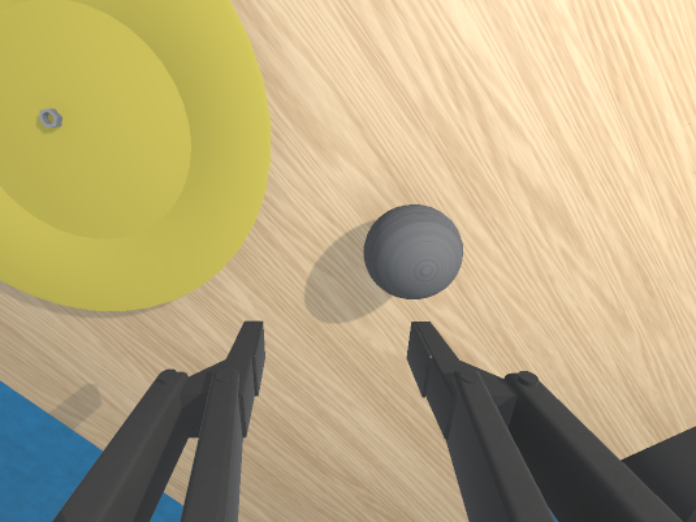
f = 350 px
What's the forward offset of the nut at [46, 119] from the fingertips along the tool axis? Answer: 114 millimetres.
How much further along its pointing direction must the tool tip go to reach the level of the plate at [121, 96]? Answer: 116 millimetres.
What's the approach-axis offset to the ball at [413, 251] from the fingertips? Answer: 66 millimetres.
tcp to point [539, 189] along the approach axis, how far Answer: 121 millimetres.
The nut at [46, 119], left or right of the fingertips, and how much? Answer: Left 164 millimetres.
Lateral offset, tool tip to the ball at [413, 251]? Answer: Right 45 millimetres.
